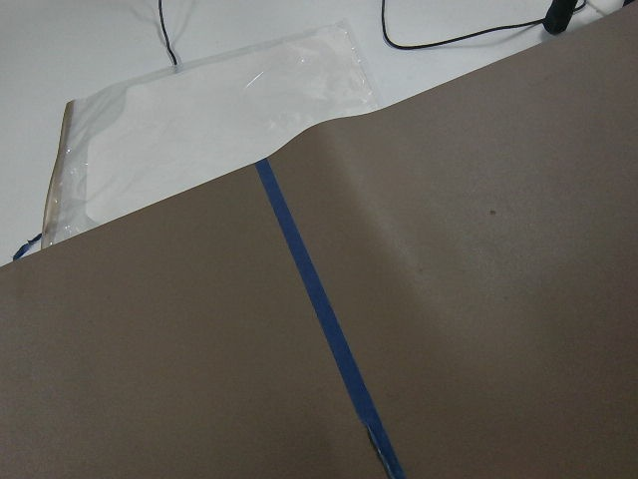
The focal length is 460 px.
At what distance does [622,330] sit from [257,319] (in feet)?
0.656

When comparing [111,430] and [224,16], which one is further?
[224,16]

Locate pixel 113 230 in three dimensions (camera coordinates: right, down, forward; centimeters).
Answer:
(-15.0, -0.9, 33.8)

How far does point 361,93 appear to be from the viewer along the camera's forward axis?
0.511 meters

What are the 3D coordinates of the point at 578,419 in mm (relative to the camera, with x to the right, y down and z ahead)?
(126, 86, 224)

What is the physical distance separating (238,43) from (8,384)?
467mm

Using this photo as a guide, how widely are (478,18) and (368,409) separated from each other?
48.7 cm

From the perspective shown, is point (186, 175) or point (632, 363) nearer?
point (632, 363)

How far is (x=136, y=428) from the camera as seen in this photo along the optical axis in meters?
0.261

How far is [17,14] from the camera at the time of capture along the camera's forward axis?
2.396 feet

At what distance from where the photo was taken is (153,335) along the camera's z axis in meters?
0.289

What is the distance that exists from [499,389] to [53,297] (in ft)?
0.946

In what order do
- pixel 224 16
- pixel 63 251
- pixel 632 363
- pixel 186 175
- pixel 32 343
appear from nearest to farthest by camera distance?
pixel 632 363 < pixel 32 343 < pixel 63 251 < pixel 186 175 < pixel 224 16

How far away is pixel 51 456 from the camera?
0.859 ft

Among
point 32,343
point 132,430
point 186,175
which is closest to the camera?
point 132,430

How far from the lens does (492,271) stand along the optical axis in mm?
270

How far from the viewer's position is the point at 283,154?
0.343 meters

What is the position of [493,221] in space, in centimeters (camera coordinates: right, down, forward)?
(10.8, -1.3, 28.7)

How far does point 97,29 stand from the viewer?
667mm

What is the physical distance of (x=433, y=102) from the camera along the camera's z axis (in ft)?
1.130

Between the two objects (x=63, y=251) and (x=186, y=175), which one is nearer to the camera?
(x=63, y=251)

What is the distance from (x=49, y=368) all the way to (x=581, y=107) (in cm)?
39.2

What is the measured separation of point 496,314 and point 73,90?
0.594 meters
